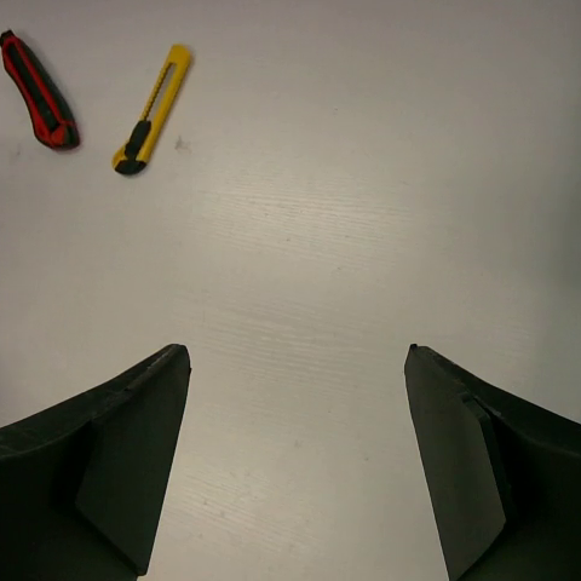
<question>With a reach of 40 inches from the fingertips, would the gripper be able to touch the red utility knife at (55, 130) without moving the arm?</question>
<answer>Yep</answer>
<question>Estimate from the photo: is the yellow utility knife at (133, 156) more than 6.2 inches from the gripper's fingertips in a straight line?</question>
<answer>Yep</answer>
